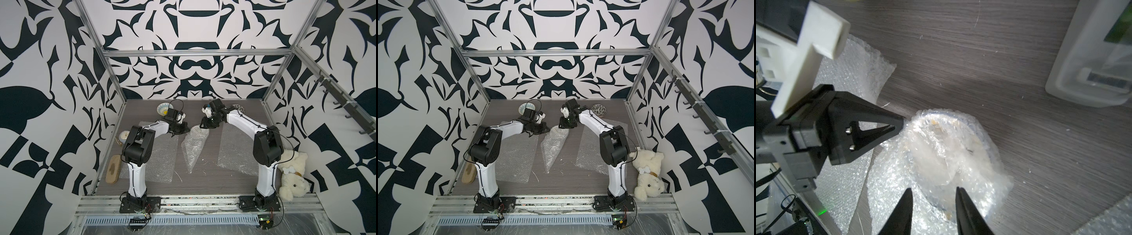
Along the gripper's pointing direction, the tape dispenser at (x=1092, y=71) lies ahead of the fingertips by 5.4cm.
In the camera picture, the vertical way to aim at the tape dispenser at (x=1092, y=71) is up.
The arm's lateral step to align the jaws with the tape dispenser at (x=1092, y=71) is 12.8cm right.
